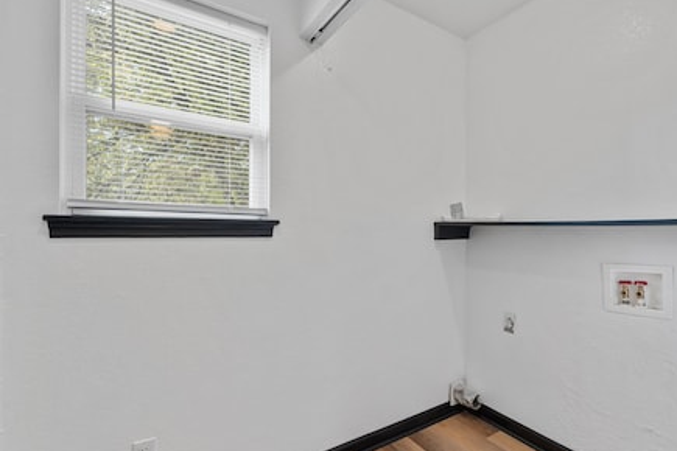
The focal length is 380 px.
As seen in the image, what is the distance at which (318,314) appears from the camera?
6.34ft

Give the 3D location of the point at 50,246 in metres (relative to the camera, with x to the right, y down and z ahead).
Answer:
(-0.94, 0.07, 1.46)

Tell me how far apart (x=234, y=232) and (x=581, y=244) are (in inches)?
64.3

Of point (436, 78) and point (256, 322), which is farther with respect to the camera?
point (436, 78)

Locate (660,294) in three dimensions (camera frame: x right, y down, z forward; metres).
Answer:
(1.36, 0.29, 1.43)

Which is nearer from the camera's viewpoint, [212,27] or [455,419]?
[212,27]

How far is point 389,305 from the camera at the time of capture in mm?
2140

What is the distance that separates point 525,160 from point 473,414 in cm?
159

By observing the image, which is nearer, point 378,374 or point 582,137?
point 582,137

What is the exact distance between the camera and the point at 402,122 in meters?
2.19

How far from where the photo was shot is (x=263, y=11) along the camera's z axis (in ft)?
5.94

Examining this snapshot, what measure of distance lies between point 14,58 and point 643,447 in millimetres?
2783

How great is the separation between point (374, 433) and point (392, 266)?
894 mm

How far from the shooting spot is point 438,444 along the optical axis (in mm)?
2063

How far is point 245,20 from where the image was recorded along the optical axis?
70.0 inches

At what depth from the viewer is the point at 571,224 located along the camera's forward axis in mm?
1646

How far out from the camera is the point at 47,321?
1458mm

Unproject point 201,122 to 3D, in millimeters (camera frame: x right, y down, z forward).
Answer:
(-549, -433, 1708)

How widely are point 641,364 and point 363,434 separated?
4.57 feet

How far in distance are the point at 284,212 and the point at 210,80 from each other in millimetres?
639

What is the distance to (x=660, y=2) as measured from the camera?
4.68 ft
